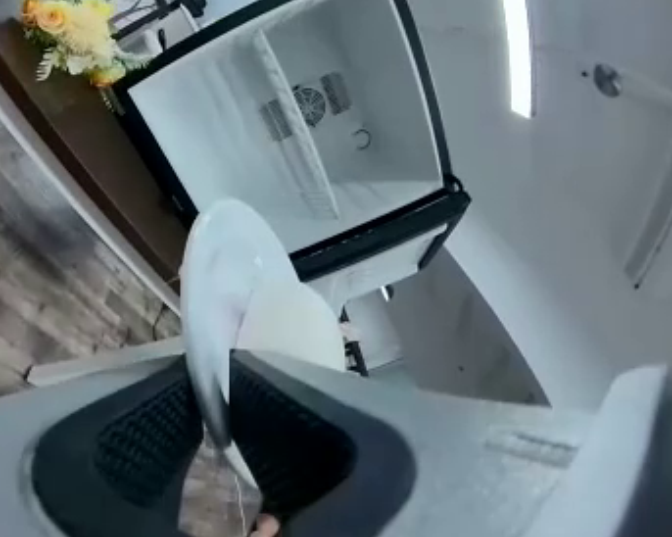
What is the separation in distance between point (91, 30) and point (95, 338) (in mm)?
1186

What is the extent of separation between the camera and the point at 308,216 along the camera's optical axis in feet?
1.968

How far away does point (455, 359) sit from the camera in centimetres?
508.2

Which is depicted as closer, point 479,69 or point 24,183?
point 24,183

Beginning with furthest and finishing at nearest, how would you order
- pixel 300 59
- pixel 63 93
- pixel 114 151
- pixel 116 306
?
1. pixel 116 306
2. pixel 300 59
3. pixel 114 151
4. pixel 63 93

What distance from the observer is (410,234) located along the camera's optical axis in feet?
1.784

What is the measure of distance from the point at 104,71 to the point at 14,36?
144mm

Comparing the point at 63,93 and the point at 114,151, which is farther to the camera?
the point at 114,151

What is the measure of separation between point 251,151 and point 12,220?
94.7 centimetres

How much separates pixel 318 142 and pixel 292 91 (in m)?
0.129

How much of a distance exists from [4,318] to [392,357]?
20.262 ft

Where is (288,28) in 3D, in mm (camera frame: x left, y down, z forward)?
(59, -476, 477)

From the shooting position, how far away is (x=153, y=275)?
38.6 centimetres

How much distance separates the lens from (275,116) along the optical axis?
1.904 ft

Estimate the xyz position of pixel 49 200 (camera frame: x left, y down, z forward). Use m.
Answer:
(1.164, -0.242, 0.822)

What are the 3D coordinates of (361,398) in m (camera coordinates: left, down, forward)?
(-0.008, 0.035, 0.083)

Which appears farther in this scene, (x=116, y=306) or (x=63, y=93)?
(x=116, y=306)

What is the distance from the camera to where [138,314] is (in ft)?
4.237

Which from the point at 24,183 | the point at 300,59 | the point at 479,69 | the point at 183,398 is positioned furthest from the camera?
the point at 479,69

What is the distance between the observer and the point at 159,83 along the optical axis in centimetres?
31.8

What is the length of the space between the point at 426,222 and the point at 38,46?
0.647 metres

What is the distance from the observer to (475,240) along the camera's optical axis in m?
2.621

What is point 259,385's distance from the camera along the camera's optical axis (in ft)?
0.303
